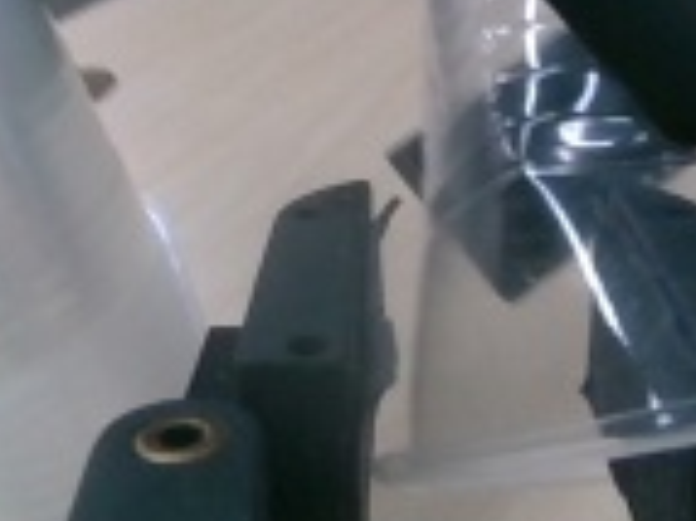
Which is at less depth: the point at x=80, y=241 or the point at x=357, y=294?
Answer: the point at x=357, y=294
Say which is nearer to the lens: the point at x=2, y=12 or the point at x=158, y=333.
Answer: the point at x=2, y=12
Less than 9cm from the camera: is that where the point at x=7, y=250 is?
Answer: no
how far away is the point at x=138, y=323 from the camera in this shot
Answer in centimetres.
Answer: 19.5cm
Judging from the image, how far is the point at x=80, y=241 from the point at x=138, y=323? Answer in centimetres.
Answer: 2.0cm
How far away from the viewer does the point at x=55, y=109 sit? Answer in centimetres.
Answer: 18.0cm
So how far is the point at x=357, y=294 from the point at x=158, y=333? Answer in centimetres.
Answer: 10.7cm
